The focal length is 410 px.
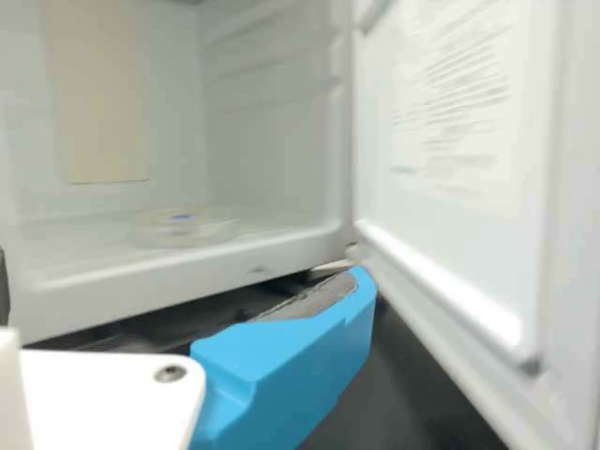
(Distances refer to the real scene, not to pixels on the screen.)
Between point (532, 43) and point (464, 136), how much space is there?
0.052 meters

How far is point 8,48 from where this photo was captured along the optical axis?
0.437m

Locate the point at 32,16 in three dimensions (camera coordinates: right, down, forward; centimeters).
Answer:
(-29.3, -22.6, 44.5)

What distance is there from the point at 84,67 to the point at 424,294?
18.39 inches

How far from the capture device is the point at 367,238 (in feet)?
1.107

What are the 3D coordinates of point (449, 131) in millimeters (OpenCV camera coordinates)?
(70, -45, 198)

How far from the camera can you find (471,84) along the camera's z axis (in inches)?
6.97

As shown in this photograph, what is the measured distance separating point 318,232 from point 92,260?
19.2cm

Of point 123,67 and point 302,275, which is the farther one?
point 123,67

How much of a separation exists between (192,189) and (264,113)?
0.575 feet

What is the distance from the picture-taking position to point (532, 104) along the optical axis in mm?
138

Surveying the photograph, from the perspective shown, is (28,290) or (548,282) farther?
(28,290)

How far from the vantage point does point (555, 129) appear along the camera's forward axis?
127mm

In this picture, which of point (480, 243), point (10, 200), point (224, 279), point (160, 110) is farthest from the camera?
point (160, 110)

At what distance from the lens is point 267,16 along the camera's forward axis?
0.445 metres

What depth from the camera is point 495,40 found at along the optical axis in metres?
0.159

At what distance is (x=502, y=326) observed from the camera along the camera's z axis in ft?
0.507

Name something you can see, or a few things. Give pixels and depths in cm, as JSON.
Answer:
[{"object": "dish", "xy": [182, 229], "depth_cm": 34.0}]
